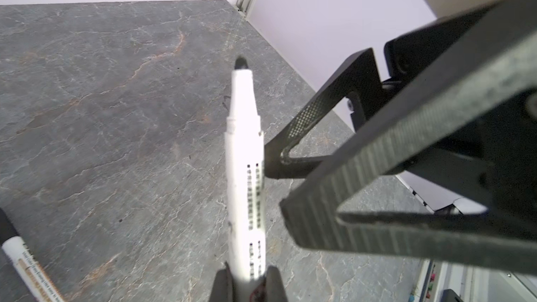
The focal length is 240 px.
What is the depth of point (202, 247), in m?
0.285
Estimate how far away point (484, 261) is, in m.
0.061
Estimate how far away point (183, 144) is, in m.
0.352
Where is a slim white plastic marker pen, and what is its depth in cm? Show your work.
Position in the image: (245, 175)
Opposite edges: (227, 210), (264, 209)
Size in pixels = sqrt((264 - 227)^2 + (210 - 209)^2) = 37 px
True size: about 1.3 cm
Depth = focal length * true size / size in pixels = 240 * 1.3 / 37 = 8.4 cm
